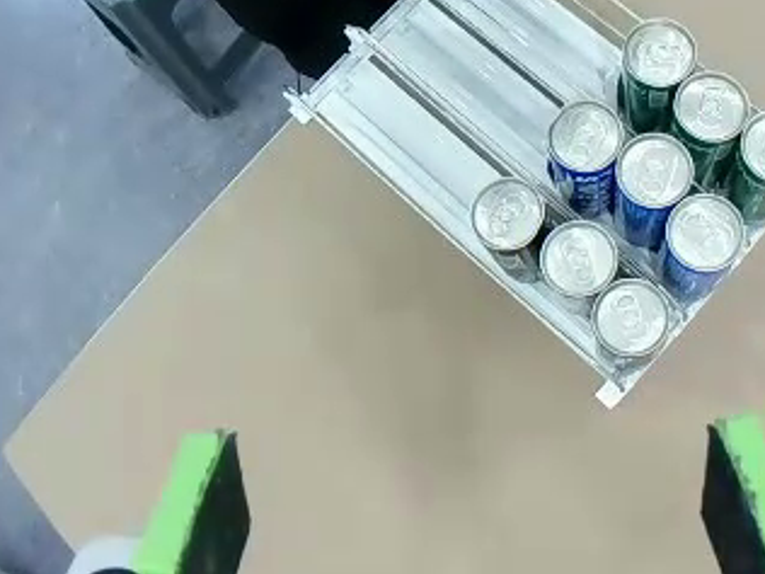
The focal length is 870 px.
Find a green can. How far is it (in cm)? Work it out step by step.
Location: (657, 52)
Endpoints: (623, 73), (686, 79)
Size in the image = sqrt((686 - 623)**2 + (79 - 73)**2) = 63 px
Physical size ~ 4.3 cm
Distance from the camera = focal length * physical size / size in the image = 870 * 4.3 / 63 = 59.4 cm
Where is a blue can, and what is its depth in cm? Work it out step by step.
Location: (587, 131)
Endpoints: (551, 154), (616, 164)
Size in the image = sqrt((616 - 551)**2 + (164 - 154)**2) = 66 px
Physical size ~ 4.3 cm
Distance from the camera = focal length * physical size / size in the image = 870 * 4.3 / 66 = 56.7 cm
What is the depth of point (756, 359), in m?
0.66
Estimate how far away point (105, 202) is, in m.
1.73
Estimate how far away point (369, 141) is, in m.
0.75
